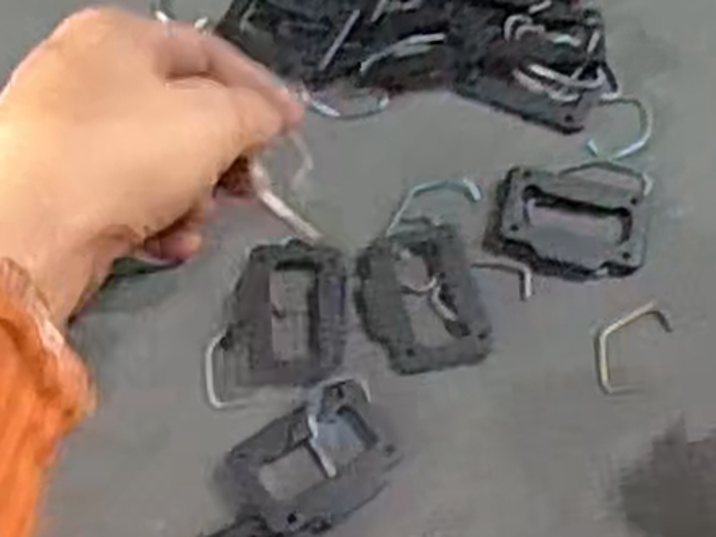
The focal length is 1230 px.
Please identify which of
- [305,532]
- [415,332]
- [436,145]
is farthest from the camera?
[436,145]

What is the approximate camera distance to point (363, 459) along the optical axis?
38.8 cm

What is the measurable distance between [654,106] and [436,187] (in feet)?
0.302

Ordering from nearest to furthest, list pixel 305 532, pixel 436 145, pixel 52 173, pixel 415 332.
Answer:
pixel 52 173 → pixel 305 532 → pixel 415 332 → pixel 436 145

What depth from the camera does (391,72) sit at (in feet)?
1.559

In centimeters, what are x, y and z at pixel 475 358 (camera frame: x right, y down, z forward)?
(3.9, 3.0, 40.9)

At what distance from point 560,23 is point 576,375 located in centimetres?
15.2

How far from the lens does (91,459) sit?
38.1 cm

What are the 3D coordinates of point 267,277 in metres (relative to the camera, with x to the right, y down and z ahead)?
(-0.031, 0.003, 0.426)

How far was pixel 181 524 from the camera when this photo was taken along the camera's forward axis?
37.2cm

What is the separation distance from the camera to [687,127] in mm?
468

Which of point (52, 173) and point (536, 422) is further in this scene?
point (536, 422)

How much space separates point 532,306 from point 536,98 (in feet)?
0.306

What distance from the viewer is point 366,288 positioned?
0.424m

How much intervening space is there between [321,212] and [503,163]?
71mm

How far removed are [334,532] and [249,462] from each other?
0.114 ft

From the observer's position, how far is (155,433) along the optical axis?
1.275ft

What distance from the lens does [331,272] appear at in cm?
42.7

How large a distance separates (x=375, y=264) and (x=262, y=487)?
92 mm

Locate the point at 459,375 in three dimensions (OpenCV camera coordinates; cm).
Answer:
(3.3, 3.5, 40.5)

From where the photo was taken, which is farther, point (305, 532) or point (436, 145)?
point (436, 145)

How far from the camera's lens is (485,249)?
1.419 ft
